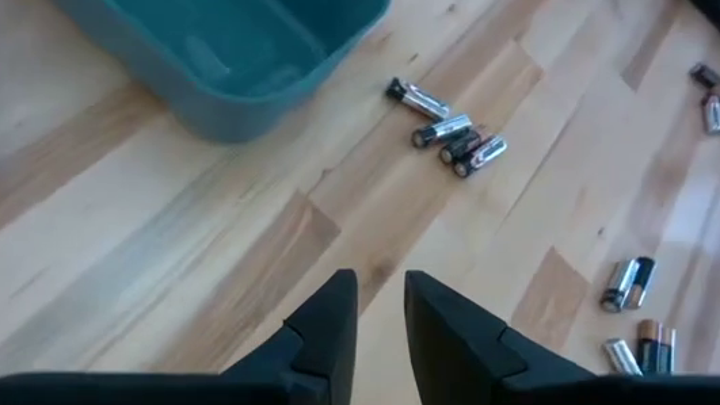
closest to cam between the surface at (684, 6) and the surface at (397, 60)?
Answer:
the surface at (397, 60)
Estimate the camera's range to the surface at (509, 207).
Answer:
approximately 34.7 cm
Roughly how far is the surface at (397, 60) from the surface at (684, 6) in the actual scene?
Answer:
approximately 43.6 cm
